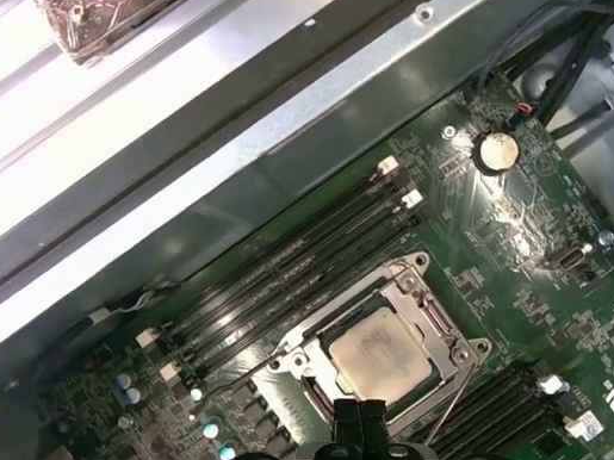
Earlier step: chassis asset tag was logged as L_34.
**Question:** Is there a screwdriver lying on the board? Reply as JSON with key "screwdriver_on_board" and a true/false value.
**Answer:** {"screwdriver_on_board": false}

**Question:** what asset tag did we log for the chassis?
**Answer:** L_34

**Question:** How far does the spot seen at <420, 303> lie from the point of view of this shot? I need it in centimeters.
**Answer:** 24.1 centimetres

**Question:** Give the depth of the green motherboard seen at <572, 306> relative to the camera. I need it in centimeters.
**Answer:** 24.1 centimetres

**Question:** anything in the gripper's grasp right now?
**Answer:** nothing visible

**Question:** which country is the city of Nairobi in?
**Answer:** Kenya

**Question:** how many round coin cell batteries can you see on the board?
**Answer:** There is one coin cell battery on the board.

